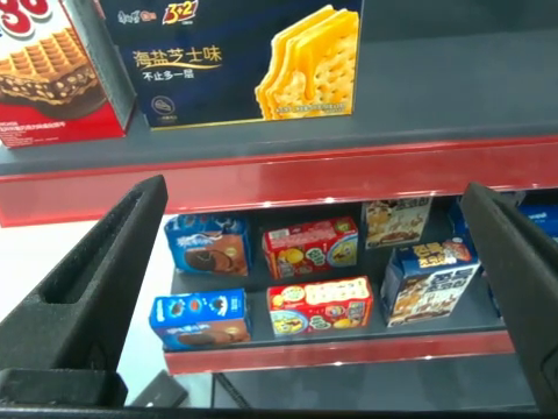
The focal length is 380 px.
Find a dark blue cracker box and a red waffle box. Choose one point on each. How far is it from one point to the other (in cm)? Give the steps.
Dark blue cracker box: at (237, 58), depth ≈ 24.4 cm
Red waffle box: at (28, 70), depth ≈ 24.3 cm
Offset across the image ≈ 13.4 cm
Depth offset = 24.4 − 24.3 = 0.1 cm
Distance = √(offset across the image² + depth offset²) = √(13.4² + 0.1²) = 13.4 cm
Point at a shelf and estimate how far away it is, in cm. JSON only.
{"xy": [378, 169], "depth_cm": 27.1}
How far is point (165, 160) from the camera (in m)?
0.270
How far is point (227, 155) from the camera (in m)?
0.269
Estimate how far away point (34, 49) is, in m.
0.233
